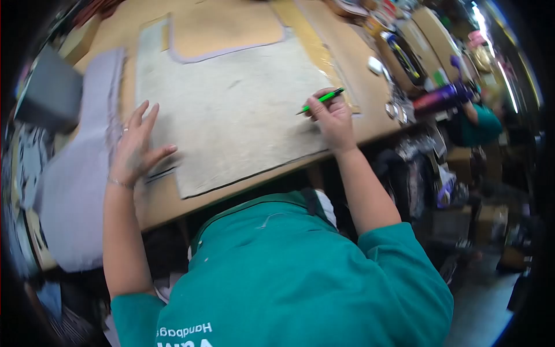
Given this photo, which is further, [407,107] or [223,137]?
[407,107]

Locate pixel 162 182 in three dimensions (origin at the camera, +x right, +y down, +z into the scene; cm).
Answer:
(-20.2, 1.0, 27.0)

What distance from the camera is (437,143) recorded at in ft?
2.374

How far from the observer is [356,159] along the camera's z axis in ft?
0.864

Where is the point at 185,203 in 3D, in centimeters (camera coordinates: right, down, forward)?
(-15.6, 4.6, 27.6)

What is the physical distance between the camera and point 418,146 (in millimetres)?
456

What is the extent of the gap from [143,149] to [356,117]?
409 millimetres

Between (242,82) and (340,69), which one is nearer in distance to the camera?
(242,82)

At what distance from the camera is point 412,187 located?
50.5 centimetres

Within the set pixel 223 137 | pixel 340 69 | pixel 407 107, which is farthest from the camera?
pixel 407 107

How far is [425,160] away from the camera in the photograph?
51.3 centimetres

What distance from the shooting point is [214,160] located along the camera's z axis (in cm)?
29.0

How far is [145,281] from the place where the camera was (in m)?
0.190

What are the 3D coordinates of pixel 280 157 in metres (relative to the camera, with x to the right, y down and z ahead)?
(0.008, -0.034, 0.310)

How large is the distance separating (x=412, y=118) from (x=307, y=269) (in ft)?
1.715

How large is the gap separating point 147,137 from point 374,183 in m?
0.370

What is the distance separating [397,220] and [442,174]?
706mm

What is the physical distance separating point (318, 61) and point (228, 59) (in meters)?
0.201

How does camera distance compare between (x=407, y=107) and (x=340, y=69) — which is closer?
(x=340, y=69)

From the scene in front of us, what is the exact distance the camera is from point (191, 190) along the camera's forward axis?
279mm

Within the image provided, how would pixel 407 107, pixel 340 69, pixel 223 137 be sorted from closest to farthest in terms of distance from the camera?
pixel 223 137, pixel 340 69, pixel 407 107

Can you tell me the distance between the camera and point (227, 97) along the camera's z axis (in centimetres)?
30.0

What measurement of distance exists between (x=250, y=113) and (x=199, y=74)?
0.139 metres
